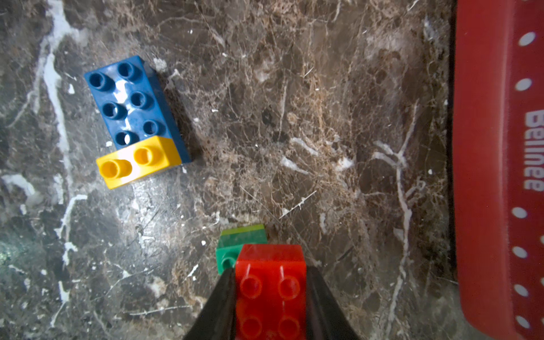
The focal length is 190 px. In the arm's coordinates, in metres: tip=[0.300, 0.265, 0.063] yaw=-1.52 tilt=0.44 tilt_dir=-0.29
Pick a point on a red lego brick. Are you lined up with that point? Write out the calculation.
Red lego brick: at (271, 266)
Where the gripper would land: (272, 277)
Gap right in the picture ~ -0.002 m
Gap up in the picture ~ 0.011 m
Picture right, in the arm's axes = (cos(yaw), sin(yaw)) = (cos(-1.52), sin(-1.52)) = (0.051, -0.999)
Picture up, in the arm's axes = (-sin(yaw), cos(yaw)) = (0.999, 0.051)
Move = gap right * picture right + gap up * picture up = -0.002 * (0.051, -0.999) + 0.011 * (0.999, 0.051) = (0.011, 0.003) m
Target = tip + move = (0.300, 0.265) + (0.011, 0.003) = (0.311, 0.268) m
Length of the move = sqrt(0.011**2 + 0.003**2) = 0.011 m
Lined up (within 0.02 m)? 0.011 < 0.02, so yes
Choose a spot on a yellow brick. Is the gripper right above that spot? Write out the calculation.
Yellow brick: at (152, 155)
Where the gripper would land: (272, 277)
Gap right in the picture ~ -0.058 m
Gap up in the picture ~ 0.056 m
Picture right, in the arm's axes = (cos(yaw), sin(yaw)) = (cos(-1.52), sin(-1.52)) = (0.051, -0.999)
Picture up, in the arm's axes = (-sin(yaw), cos(yaw)) = (0.999, 0.051)
Move = gap right * picture right + gap up * picture up = -0.058 * (0.051, -0.999) + 0.056 * (0.999, 0.051) = (0.053, 0.061) m
Target = tip + move = (0.300, 0.265) + (0.053, 0.061) = (0.353, 0.326) m
Length of the move = sqrt(0.053**2 + 0.061**2) = 0.081 m
Lined up (within 0.02 m)? 0.081 >= 0.02, so no
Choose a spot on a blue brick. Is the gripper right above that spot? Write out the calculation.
Blue brick: at (123, 84)
Where the gripper would land: (272, 277)
Gap right in the picture ~ -0.082 m
Gap up in the picture ~ 0.094 m
Picture right, in the arm's axes = (cos(yaw), sin(yaw)) = (cos(-1.52), sin(-1.52)) = (0.051, -0.999)
Picture up, in the arm's axes = (-sin(yaw), cos(yaw)) = (0.999, 0.051)
Move = gap right * picture right + gap up * picture up = -0.082 * (0.051, -0.999) + 0.094 * (0.999, 0.051) = (0.090, 0.087) m
Target = tip + move = (0.300, 0.265) + (0.090, 0.087) = (0.390, 0.352) m
Length of the move = sqrt(0.090**2 + 0.087**2) = 0.125 m
Lined up (within 0.02 m)? 0.125 >= 0.02, so no
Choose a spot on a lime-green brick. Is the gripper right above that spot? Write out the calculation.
Lime-green brick: at (235, 237)
Where the gripper would land: (272, 277)
Gap right in the picture ~ -0.019 m
Gap up in the picture ~ 0.006 m
Picture right, in the arm's axes = (cos(yaw), sin(yaw)) = (cos(-1.52), sin(-1.52)) = (0.051, -0.999)
Picture up, in the arm's axes = (-sin(yaw), cos(yaw)) = (0.999, 0.051)
Move = gap right * picture right + gap up * picture up = -0.019 * (0.051, -0.999) + 0.006 * (0.999, 0.051) = (0.005, 0.019) m
Target = tip + move = (0.300, 0.265) + (0.005, 0.019) = (0.305, 0.284) m
Length of the move = sqrt(0.005**2 + 0.019**2) = 0.01965 m
Lined up (within 0.02 m)? 0.01965 < 0.02, so yes
